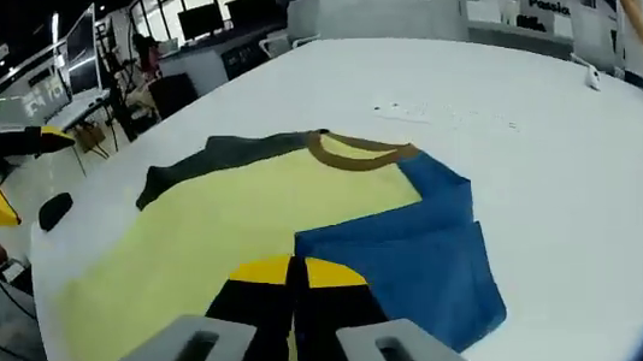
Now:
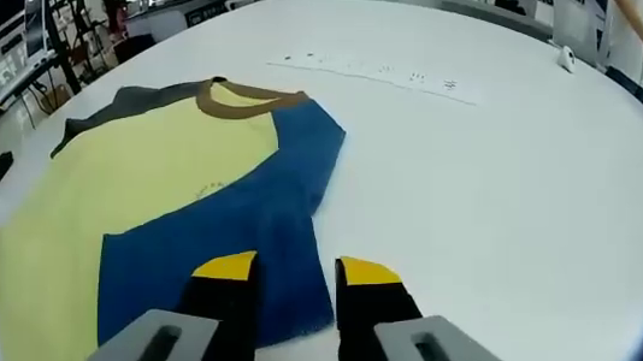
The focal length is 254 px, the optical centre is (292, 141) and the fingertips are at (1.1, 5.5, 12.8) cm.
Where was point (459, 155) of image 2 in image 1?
[538, 188]
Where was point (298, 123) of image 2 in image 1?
[425, 174]
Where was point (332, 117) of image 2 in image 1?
[445, 166]
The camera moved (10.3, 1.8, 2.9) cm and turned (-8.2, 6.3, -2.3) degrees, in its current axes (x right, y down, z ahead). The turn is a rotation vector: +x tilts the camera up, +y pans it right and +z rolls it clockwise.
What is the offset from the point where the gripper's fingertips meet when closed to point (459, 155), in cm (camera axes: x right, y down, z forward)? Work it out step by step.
Match in image 1: (538, 188)
Lens distortion: too large to triangulate
Depth: about 18.2 cm
Right of the camera: about 14.1 cm
Down from the camera: about 1.2 cm
From the fingertips = (right, down, depth) - fingertips = (14.1, 1.2, 18.2) - (1.1, 5.5, 12.8) = (13.0, -4.3, 5.4) cm
If I closed now, would that point be between the fingertips? no
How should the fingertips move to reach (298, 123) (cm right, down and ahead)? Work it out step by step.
Match in image 1: (425, 174)
Lens distortion: too large to triangulate
Depth: about 22.9 cm
Right of the camera = (x - centre x) * depth / focal length = (298 - 292) * 22.9 / 254 = 0.5 cm
Down from the camera = (y - centre y) * depth / focal length = (123 - 141) * 22.9 / 254 = -1.6 cm
From the fingertips = (right, down, depth) - fingertips = (0.5, -1.6, 22.9) - (1.1, 5.5, 12.8) = (-0.6, -7.1, 10.1) cm
If I closed now, would that point be between the fingertips? no
